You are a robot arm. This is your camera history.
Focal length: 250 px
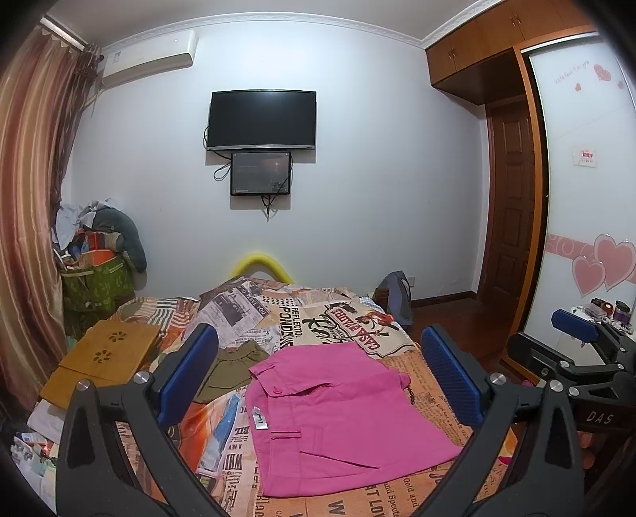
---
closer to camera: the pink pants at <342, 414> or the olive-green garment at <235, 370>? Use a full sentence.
Looking at the pink pants at <342, 414> and the olive-green garment at <235, 370>, the camera sits closer to the pink pants.
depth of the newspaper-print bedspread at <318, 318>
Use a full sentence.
From the viewpoint of this photo, the newspaper-print bedspread at <318, 318> is 0.84m away.
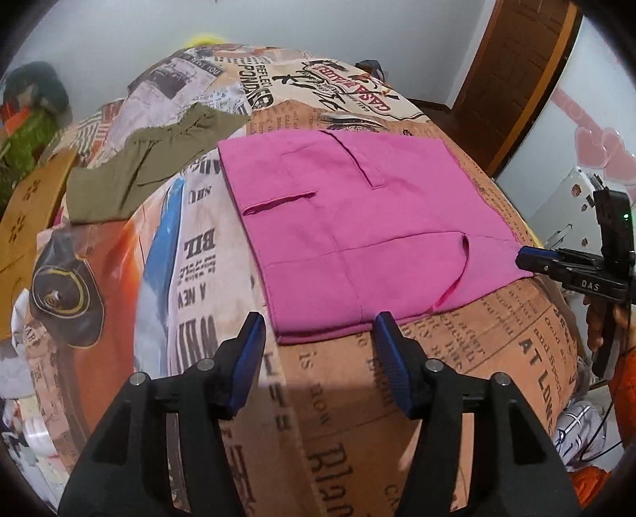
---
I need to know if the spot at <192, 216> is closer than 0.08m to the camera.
no
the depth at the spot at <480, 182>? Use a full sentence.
The distance from the camera to the spot at <480, 182> comes out to 0.33m.
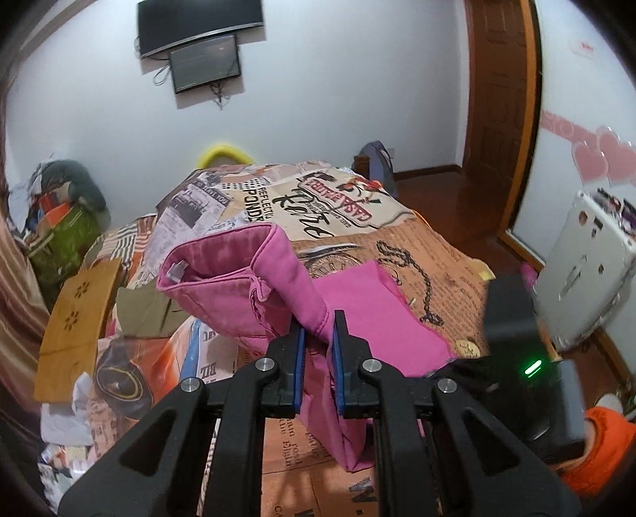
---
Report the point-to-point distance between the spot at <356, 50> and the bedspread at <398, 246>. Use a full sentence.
A straight line from the spot at <356, 50> to the bedspread at <398, 246> would be 1.55m long.
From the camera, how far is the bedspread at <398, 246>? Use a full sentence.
The depth at the bedspread at <398, 246> is 0.46m.
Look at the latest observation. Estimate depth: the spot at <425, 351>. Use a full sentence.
The photo places the spot at <425, 351> at a depth of 0.24m.
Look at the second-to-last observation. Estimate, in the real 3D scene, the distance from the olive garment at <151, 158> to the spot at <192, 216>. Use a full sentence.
The spot at <192, 216> lies at a distance from the olive garment at <151, 158> of about 0.24m.
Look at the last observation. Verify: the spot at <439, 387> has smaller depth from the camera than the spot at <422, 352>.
yes
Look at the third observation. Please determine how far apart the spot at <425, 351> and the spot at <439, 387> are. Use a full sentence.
Between the spot at <425, 351> and the spot at <439, 387>, the distance is 0.20m.
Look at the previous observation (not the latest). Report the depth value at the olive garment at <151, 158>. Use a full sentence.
The depth at the olive garment at <151, 158> is 0.30m.
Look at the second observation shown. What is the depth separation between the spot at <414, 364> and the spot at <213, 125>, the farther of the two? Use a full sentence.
The depth of the spot at <213, 125> exceeds that of the spot at <414, 364> by 0.26m.
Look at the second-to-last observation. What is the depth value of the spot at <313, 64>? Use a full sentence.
The spot at <313, 64> lies at roughly 0.50m from the camera.
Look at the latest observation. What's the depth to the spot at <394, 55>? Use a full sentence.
The distance from the camera to the spot at <394, 55> comes out to 1.28m.
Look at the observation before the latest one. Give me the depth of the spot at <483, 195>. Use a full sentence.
The spot at <483, 195> lies at roughly 0.31m from the camera.
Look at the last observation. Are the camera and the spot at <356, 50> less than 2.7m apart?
yes
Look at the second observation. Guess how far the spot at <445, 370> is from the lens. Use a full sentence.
The distance from the camera to the spot at <445, 370> is 0.07m.
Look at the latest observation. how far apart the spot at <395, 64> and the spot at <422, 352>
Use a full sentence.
The 3D distance between the spot at <395, 64> and the spot at <422, 352> comes to 1.92m.
